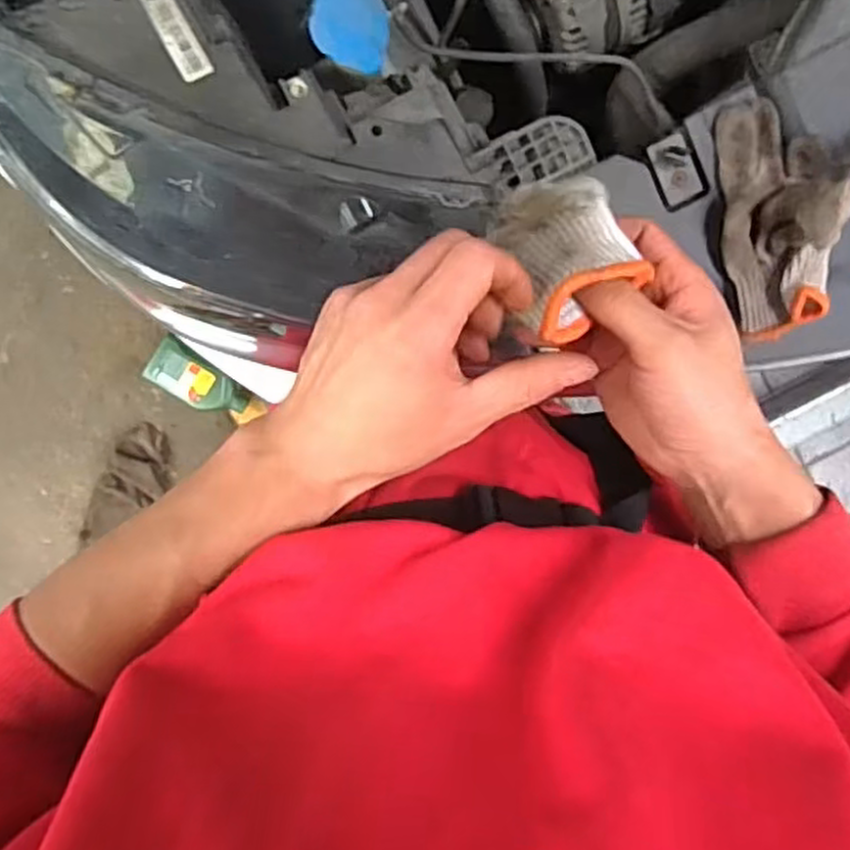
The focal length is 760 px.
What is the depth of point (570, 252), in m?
0.374
